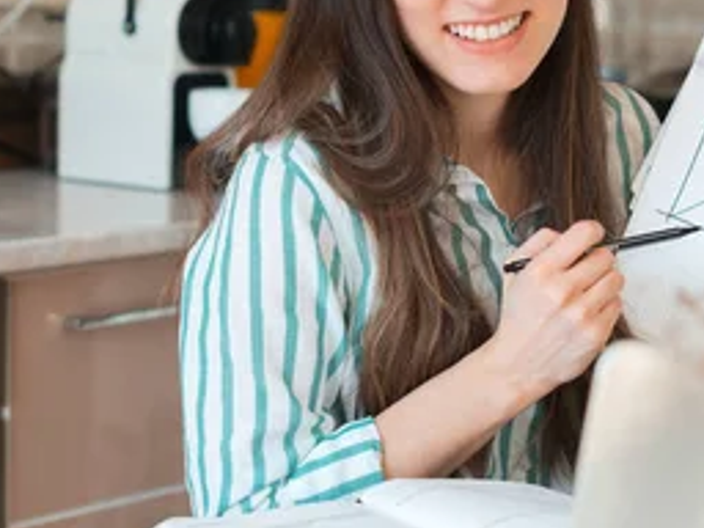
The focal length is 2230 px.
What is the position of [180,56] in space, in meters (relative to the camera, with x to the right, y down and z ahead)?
(-0.21, -0.25, 2.73)

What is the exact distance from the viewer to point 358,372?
173 cm

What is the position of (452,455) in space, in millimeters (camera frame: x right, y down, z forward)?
(73, 140, 1632)

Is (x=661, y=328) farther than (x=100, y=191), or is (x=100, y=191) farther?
(x=100, y=191)

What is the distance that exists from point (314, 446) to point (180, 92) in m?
1.17

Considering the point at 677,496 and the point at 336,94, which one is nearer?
the point at 677,496

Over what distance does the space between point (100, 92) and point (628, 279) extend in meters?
1.18

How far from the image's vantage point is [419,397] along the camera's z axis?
1.64m

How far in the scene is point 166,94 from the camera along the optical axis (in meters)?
2.72

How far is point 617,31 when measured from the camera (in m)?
3.78

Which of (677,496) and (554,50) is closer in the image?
(677,496)

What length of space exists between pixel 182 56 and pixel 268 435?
1.19 metres

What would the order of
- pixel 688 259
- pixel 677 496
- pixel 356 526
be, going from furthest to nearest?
pixel 688 259, pixel 356 526, pixel 677 496

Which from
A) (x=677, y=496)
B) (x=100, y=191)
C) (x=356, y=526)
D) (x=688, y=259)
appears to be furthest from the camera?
(x=100, y=191)

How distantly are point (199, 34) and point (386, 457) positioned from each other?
1.20 m

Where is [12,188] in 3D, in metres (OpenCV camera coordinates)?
(-0.41, -0.09, 2.76)

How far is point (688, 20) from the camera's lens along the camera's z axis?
3.80 metres

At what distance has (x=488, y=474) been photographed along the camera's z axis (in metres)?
1.78

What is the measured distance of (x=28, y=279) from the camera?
2356mm

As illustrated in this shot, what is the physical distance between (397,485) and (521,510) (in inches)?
4.5

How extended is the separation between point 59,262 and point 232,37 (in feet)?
1.64

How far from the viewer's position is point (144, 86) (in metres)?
2.74

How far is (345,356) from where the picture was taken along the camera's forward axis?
1710 millimetres
